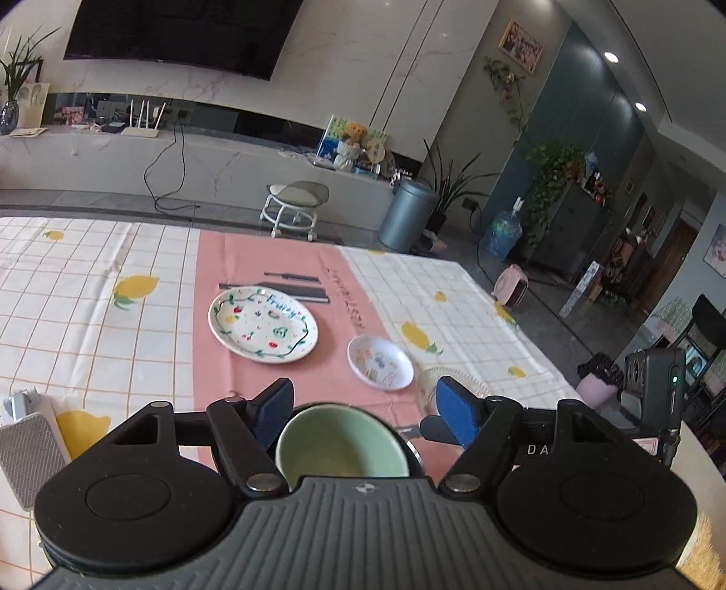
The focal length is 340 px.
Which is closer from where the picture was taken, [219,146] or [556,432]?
[556,432]

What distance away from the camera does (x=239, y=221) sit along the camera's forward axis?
5.079ft

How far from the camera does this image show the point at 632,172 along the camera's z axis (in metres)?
3.071

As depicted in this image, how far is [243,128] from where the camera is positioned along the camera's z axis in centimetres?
163.2

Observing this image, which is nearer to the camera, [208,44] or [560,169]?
[208,44]

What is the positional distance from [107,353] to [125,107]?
1.746 metres

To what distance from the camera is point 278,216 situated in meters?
1.512

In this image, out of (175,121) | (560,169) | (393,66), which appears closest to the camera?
(175,121)

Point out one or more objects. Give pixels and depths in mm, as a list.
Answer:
- green bowl (342, 447): 254 mm

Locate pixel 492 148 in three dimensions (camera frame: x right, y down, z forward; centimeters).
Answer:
(99.8, -120.4, 230.8)

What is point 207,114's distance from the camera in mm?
1504

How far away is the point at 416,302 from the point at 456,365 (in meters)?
0.170

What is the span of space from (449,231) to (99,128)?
99.69 inches

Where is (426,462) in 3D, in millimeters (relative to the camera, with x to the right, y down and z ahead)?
(72, 183, 356)

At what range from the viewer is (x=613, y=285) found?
373.8 centimetres

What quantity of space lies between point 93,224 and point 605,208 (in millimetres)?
4013

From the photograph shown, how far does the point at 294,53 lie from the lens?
56.83 inches

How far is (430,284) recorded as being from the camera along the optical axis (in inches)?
29.90
